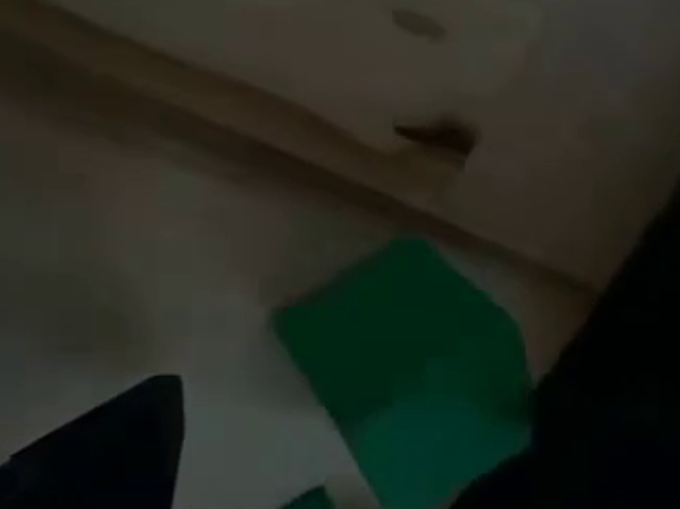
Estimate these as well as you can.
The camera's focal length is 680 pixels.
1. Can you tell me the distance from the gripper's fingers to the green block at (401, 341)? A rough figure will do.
Roughly 11 millimeters
